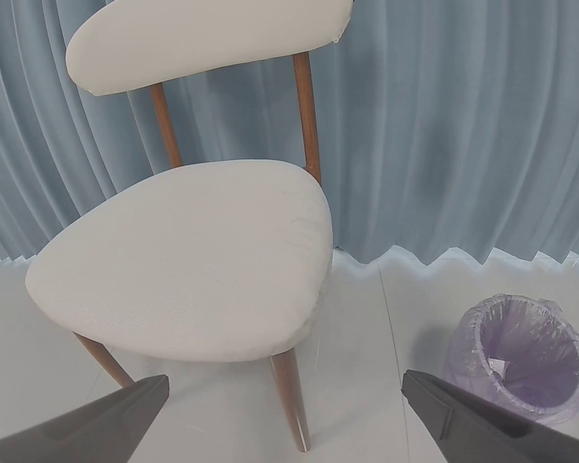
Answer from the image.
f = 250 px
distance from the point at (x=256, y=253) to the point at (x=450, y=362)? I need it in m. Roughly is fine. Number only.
0.41
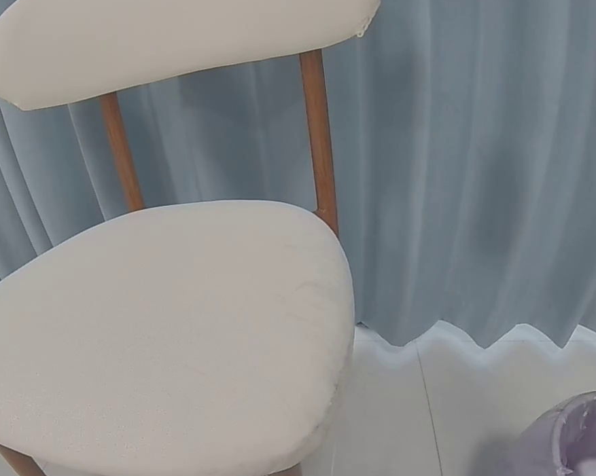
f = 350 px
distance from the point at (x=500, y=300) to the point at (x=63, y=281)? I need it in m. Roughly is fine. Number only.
0.75
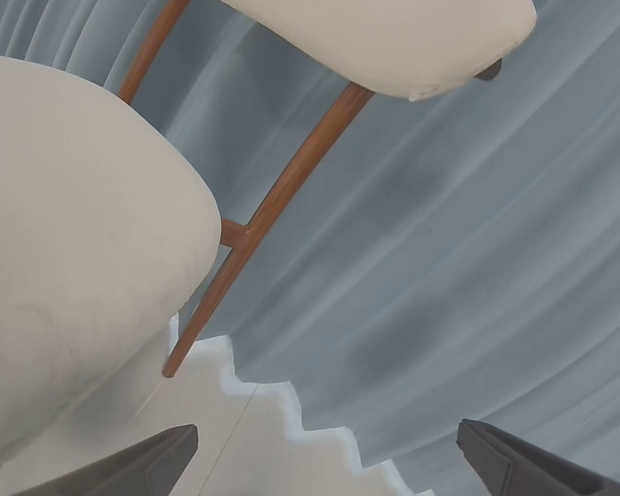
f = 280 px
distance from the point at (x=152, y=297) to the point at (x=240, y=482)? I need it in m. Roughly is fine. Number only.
0.52
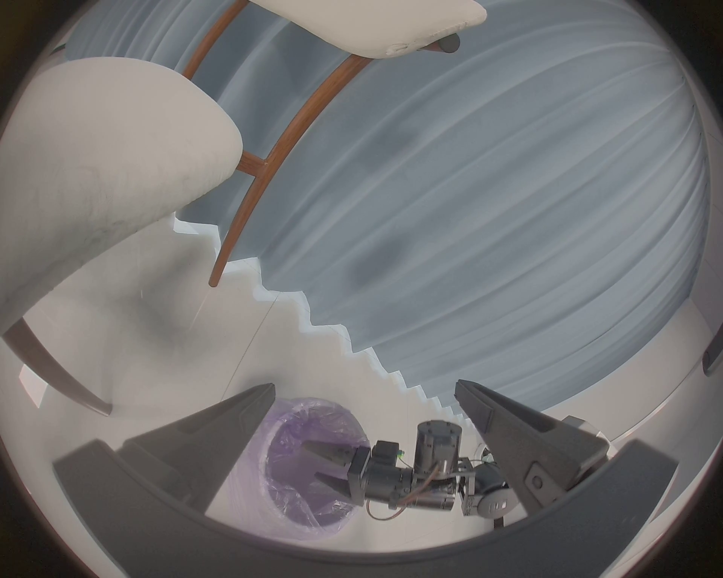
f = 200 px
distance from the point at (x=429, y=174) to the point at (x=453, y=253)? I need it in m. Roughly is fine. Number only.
0.25
